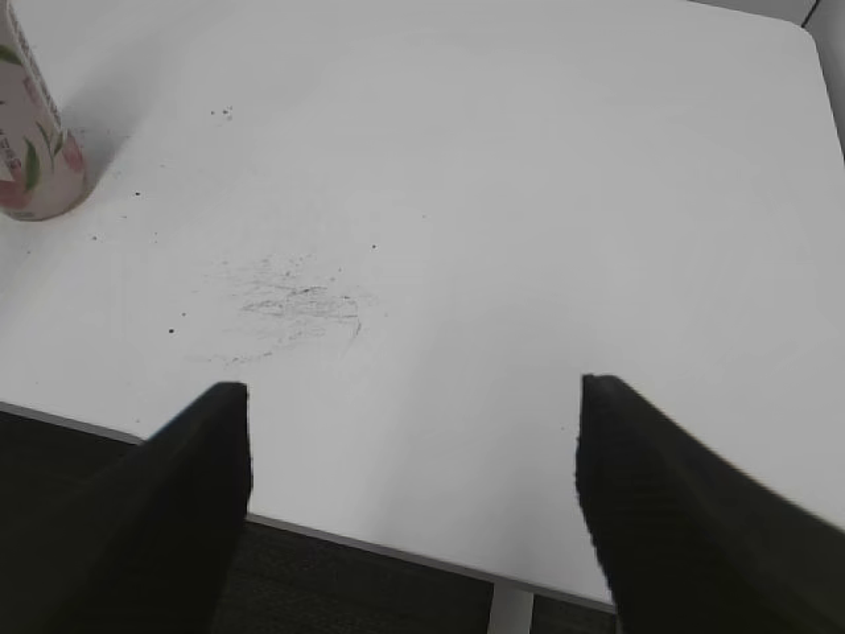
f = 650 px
Operator: What lateral correction lines the TCP up with the bottle at (42, 164)?
Robot: It's 0.228 meters to the left.
Operator: what depth is the bottle at (42, 164) at
Robot: Looks like 0.405 meters.
